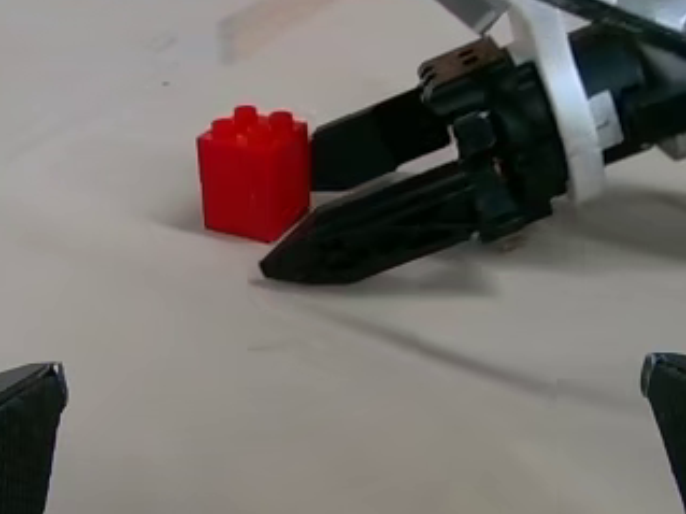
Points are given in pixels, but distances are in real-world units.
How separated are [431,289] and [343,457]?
8.8 centimetres

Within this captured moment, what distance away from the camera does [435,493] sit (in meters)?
0.20

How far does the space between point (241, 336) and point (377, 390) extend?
0.05m

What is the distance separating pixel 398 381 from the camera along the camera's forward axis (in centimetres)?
24.3

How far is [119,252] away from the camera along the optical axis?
12.24 inches

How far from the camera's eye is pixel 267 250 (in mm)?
310

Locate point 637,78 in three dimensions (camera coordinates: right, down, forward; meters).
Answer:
(0.090, -0.054, 0.274)

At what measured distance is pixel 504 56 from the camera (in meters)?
0.28

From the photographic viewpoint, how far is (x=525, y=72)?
0.885ft

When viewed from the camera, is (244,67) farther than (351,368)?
Yes

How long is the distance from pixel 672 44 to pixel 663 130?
0.103 ft

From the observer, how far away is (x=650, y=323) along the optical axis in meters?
0.27

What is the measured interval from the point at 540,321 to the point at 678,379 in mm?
174

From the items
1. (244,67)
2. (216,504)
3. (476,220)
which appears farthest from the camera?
(244,67)

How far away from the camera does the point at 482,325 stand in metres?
0.27

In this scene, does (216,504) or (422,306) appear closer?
(216,504)

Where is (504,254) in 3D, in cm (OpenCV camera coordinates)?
(5.6, 0.0, 30.6)

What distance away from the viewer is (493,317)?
27.1cm

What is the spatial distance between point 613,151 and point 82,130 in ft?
0.86

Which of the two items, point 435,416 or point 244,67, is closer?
point 435,416

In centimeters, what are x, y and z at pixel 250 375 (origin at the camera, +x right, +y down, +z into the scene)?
(-2.7, 3.5, 24.5)

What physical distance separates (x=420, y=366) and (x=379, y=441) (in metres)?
0.04

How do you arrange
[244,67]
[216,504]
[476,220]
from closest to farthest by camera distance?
[216,504] → [476,220] → [244,67]
